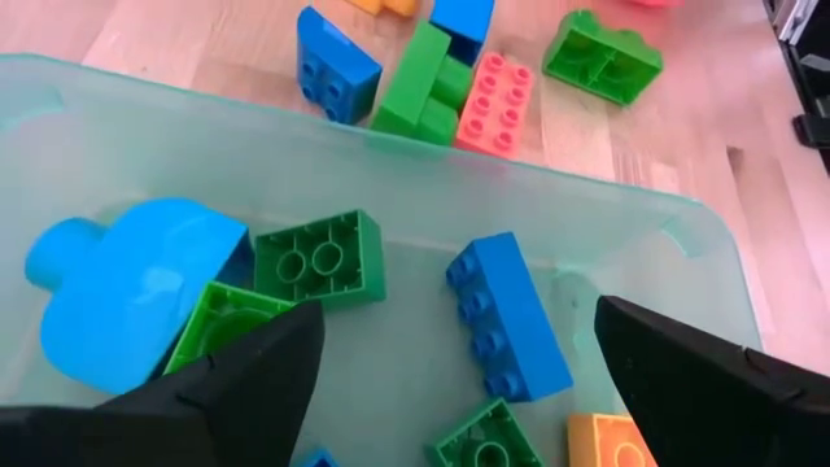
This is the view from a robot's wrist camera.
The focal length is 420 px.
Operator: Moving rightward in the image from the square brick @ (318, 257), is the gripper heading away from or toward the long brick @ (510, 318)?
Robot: Toward
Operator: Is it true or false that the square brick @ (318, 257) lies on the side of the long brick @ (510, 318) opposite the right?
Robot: True
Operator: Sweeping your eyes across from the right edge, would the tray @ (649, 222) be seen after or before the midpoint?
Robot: Before
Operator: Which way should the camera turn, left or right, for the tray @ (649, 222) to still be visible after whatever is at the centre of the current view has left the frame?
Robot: Right
